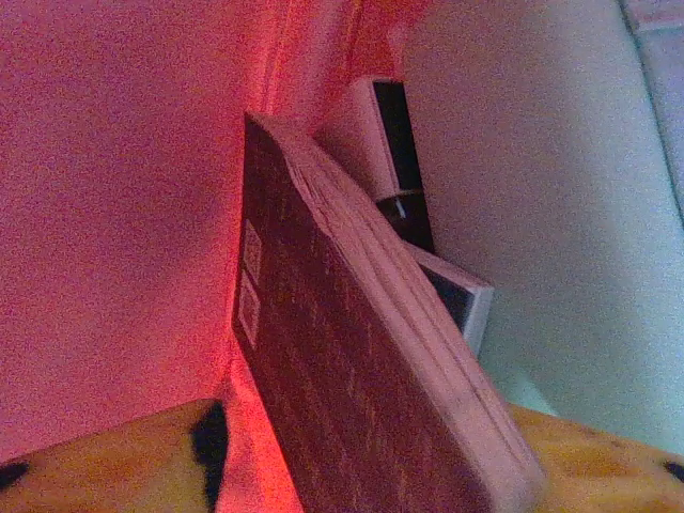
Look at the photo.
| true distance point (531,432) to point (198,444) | 6.0 cm. |
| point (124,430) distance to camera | 7.5 cm. |
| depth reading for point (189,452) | 7.4 cm. |
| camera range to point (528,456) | 6.3 cm. |
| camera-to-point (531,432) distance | 7.2 cm. |
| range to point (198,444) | 7.8 cm. |
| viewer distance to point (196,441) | 7.7 cm. |
